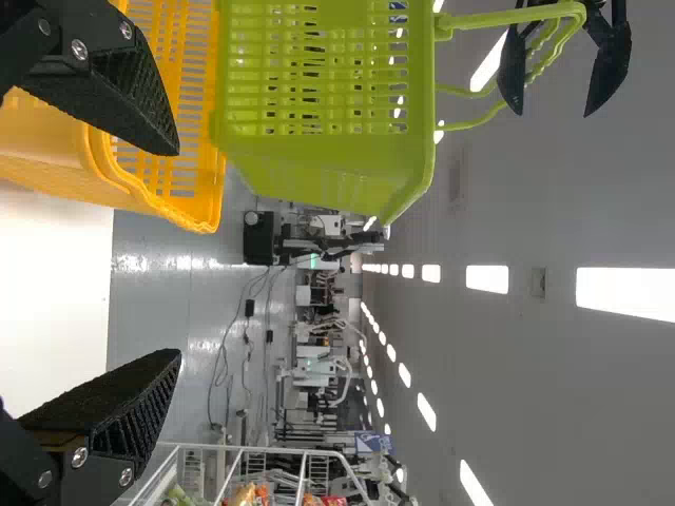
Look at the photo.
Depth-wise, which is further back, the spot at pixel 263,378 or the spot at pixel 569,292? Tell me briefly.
It's the spot at pixel 263,378.

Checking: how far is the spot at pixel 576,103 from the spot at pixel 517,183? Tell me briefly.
It's about 1.03m.

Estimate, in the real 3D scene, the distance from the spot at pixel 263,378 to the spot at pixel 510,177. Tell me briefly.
I'd say 4.24m.

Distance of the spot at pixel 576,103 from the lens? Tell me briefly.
3.01m or so.

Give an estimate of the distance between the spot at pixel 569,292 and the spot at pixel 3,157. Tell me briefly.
Straight line: 3.33m.

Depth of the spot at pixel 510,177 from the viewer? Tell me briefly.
4.09m, roughly.

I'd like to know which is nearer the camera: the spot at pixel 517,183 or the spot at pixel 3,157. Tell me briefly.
The spot at pixel 3,157 sits closer.

